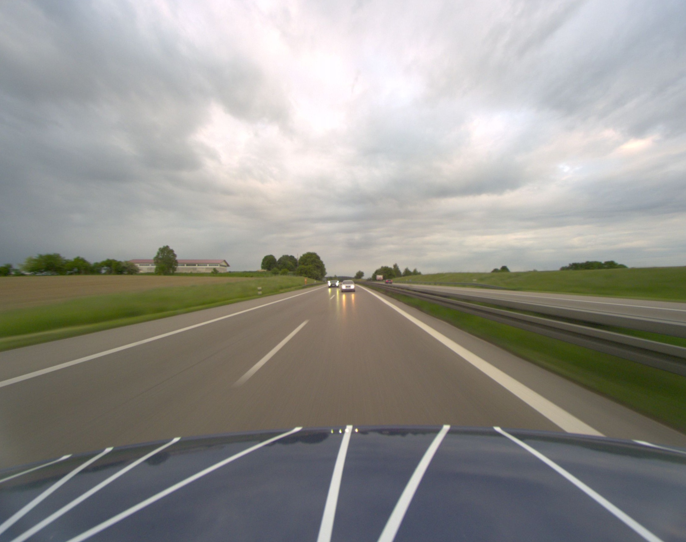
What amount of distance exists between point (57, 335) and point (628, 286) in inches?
1392

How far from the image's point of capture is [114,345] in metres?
8.10

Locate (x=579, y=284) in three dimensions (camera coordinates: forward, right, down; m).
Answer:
(28.52, 23.95, 1.40)

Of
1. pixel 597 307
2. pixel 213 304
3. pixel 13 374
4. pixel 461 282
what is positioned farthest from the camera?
pixel 461 282

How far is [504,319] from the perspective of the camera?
32.8 ft

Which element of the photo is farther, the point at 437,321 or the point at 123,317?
the point at 123,317

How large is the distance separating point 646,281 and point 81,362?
35984 mm

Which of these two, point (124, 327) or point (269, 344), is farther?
point (124, 327)

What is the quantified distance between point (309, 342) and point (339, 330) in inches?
72.3

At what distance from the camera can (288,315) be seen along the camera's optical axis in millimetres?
13598

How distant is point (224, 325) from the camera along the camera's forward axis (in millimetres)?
11023

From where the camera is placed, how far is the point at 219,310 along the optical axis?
54.5 feet

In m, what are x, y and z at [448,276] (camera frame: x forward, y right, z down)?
(73.47, 27.34, 1.56)

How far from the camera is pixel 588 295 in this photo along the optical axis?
2205 centimetres

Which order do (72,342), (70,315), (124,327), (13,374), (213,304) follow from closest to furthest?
(13,374) < (72,342) < (124,327) < (70,315) < (213,304)

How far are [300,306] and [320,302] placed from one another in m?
2.86

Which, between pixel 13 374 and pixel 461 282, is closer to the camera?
pixel 13 374

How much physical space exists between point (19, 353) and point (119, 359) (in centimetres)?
329

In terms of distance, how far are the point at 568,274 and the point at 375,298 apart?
29264mm

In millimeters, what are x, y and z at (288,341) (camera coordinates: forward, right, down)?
(7826, -1494, 1944)

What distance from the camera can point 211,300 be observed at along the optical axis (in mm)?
22220

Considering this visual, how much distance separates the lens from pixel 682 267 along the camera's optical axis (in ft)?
81.0

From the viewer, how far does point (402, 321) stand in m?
10.6
